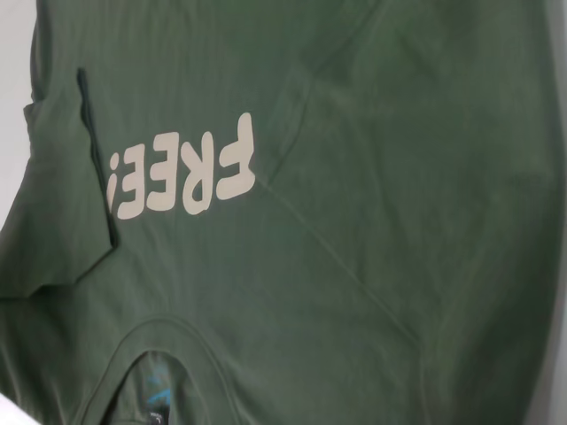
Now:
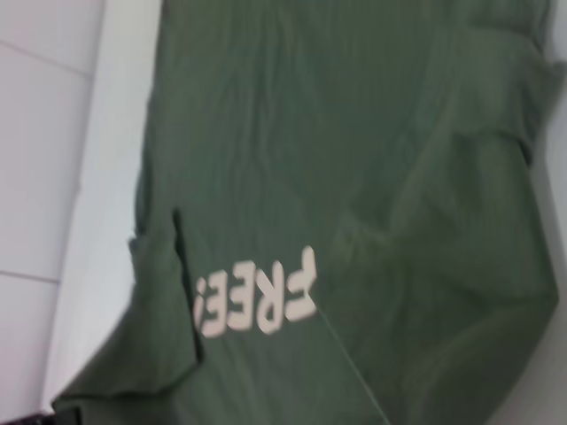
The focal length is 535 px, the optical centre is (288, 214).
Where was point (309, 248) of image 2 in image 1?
[247, 115]
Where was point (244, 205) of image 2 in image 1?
[165, 63]
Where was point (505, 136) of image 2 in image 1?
out of view
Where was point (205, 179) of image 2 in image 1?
[115, 31]
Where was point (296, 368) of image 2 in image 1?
[229, 253]
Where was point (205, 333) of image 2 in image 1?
[120, 215]
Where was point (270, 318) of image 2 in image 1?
[198, 197]
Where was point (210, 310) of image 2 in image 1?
[126, 189]
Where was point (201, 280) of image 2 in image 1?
[115, 156]
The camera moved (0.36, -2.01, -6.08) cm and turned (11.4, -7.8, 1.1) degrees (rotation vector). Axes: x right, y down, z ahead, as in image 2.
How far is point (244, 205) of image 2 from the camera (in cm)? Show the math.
Match in image 1: (165, 63)
Lens distortion: small
With the camera's turn undone = (165, 63) rotated by (-11.4, 7.8, -1.1) degrees = (241, 177)
Disparity in y = 177 - 205 = -28 px
Pixels from centre = 177 - 214 = -37 px
Depth = (focal length * move down - pixels from centre * move ahead) / disparity = (535 * (-2.01) - (-37) * (-6.08)) / (-28) = (-1075.35 - 224.96) / (-28) = -1300.31 / (-28) = 46.4 cm
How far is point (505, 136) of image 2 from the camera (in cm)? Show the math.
Match in image 1: out of view, so can't triangulate
Estimated depth ~ 26.1 cm
